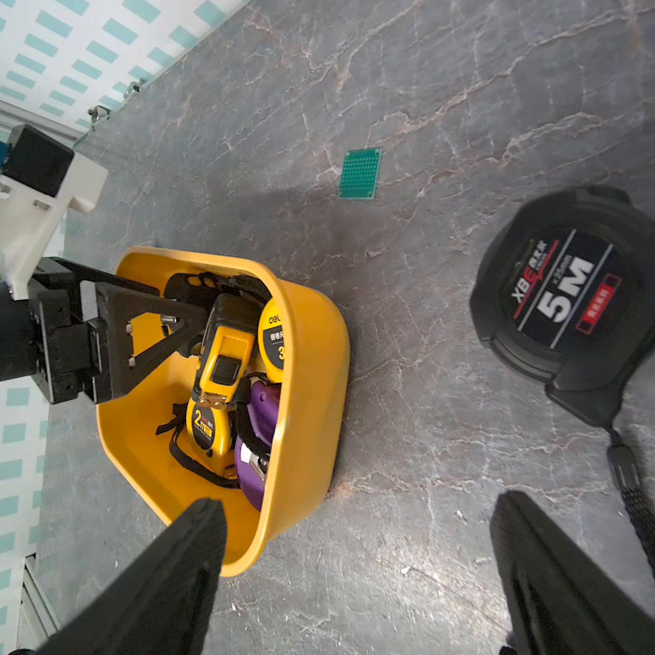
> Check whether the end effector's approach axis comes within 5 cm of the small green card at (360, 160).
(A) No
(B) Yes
A
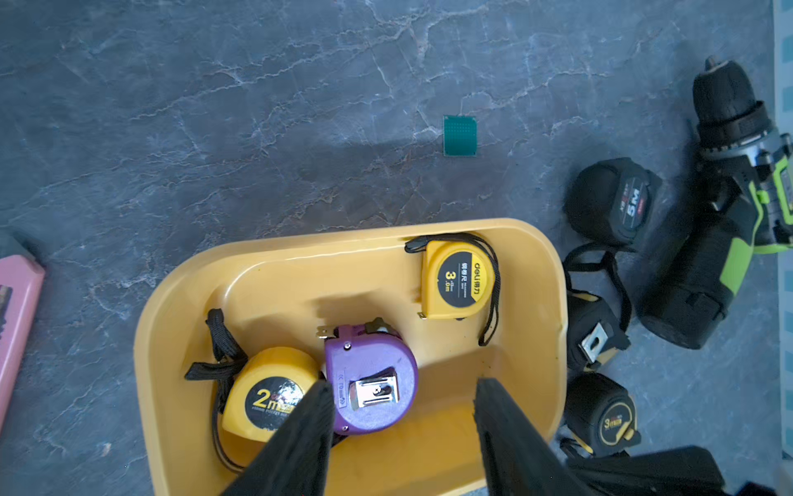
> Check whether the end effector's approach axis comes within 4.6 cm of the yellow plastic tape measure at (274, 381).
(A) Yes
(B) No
B
